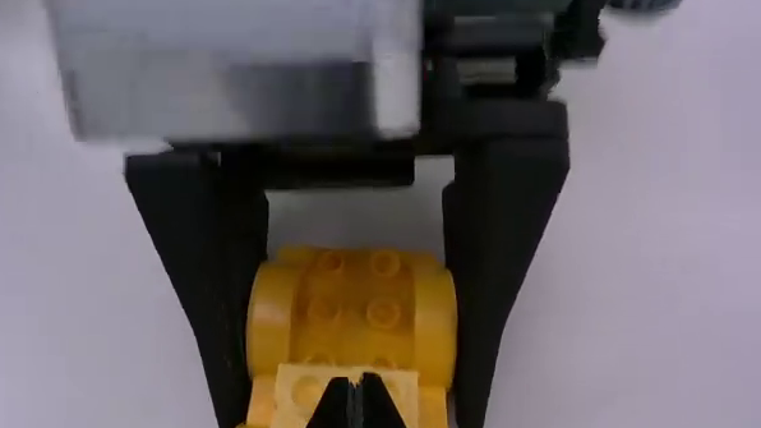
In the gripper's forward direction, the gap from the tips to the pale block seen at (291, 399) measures 1.2 cm.
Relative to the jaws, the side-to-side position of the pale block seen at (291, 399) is 1.5 cm left.
